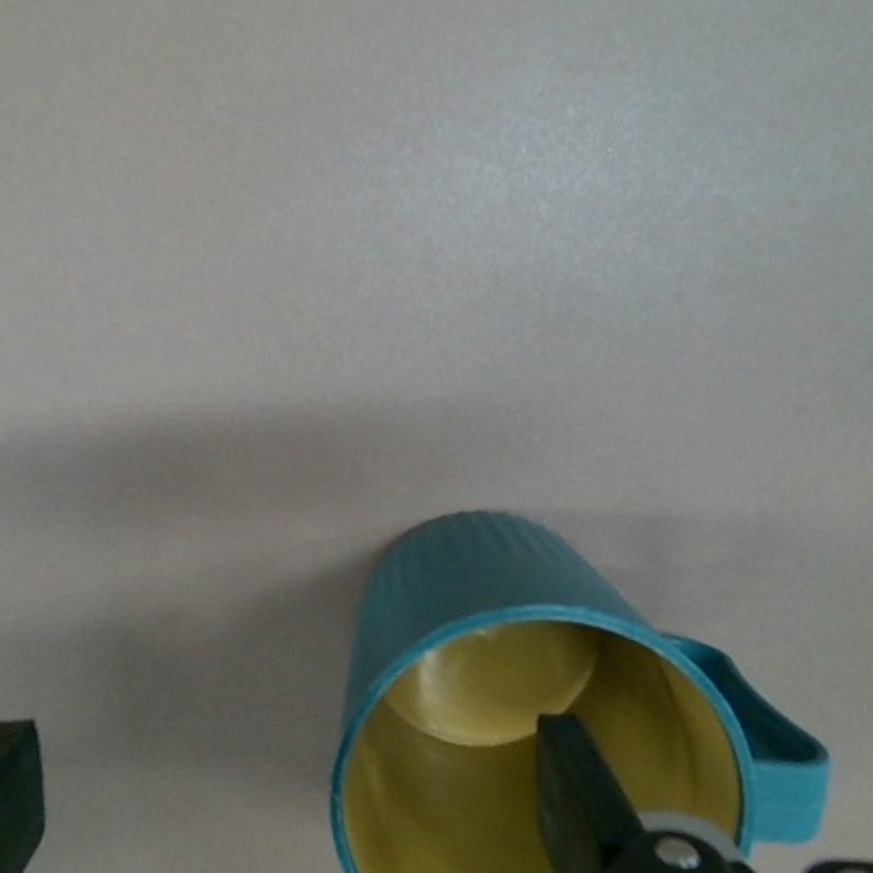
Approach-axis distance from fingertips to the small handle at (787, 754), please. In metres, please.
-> 0.011 metres
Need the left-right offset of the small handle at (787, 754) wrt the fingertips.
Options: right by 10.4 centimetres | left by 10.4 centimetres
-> right by 10.4 centimetres
